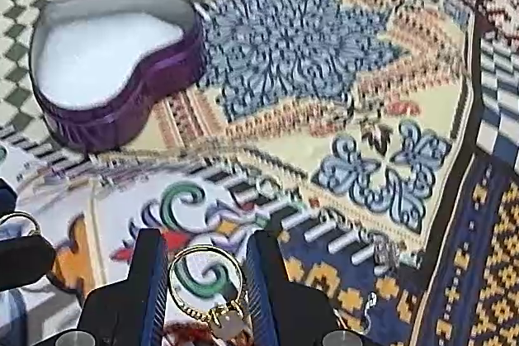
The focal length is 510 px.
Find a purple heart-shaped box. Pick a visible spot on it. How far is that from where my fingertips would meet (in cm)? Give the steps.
Where the fingertips would meet: pixel (201, 262), depth: about 12.9 cm
Purple heart-shaped box: pixel (97, 129), depth: about 25.2 cm
Forward = object depth - fingertip depth = 25.2 - 12.9 = 12.3 cm
Right of the fingertips: about -5.1 cm
Down from the fingertips: about -3.3 cm
Straight-line distance = sqrt(forward^2 + right^2 + down^2) = sqrt(12.3^2 + (-5.1)^2 + (-3.3)^2) = 13.7 cm
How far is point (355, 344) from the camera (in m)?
0.076
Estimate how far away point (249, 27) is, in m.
0.308
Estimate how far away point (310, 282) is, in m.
0.176
